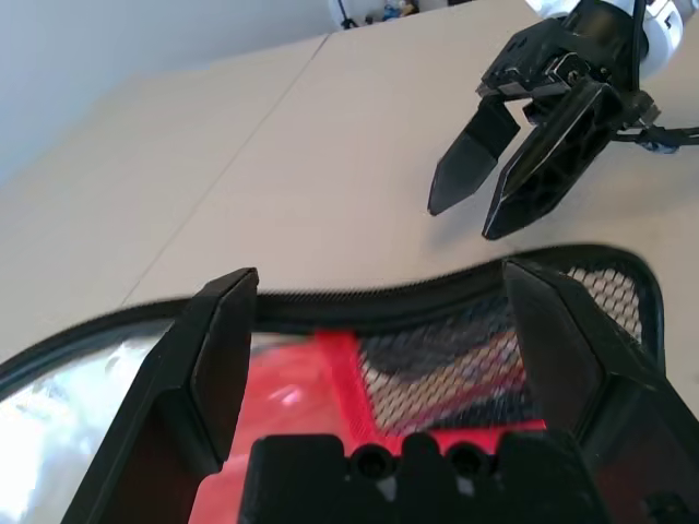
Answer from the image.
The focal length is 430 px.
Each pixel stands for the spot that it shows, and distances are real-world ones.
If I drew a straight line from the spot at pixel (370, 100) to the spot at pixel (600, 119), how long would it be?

35.4 cm.

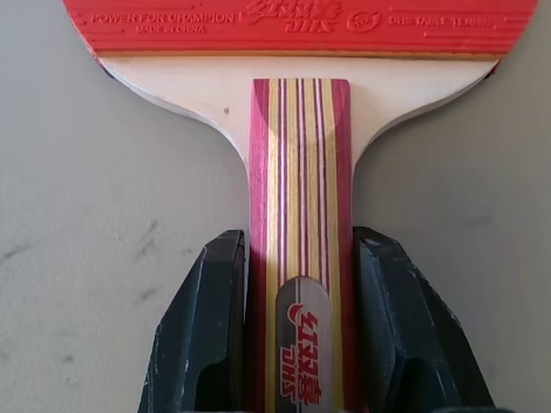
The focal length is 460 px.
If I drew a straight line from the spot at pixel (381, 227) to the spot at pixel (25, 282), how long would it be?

9.7 cm.

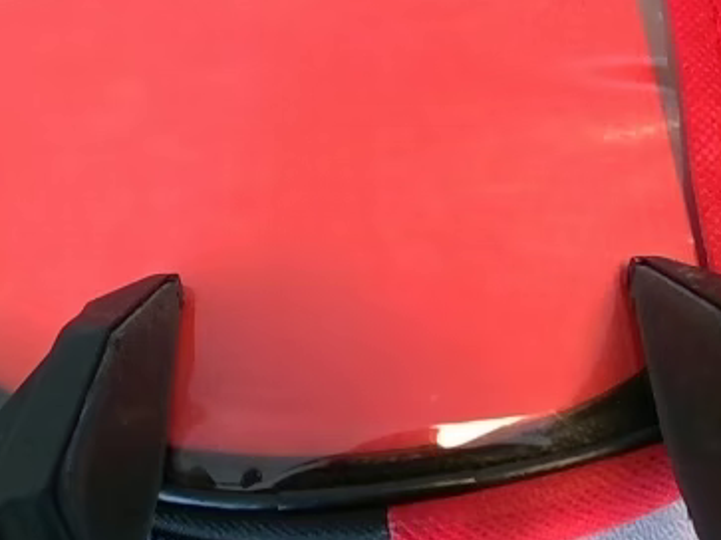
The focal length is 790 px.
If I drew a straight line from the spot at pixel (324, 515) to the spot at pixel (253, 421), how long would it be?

1.8 cm.

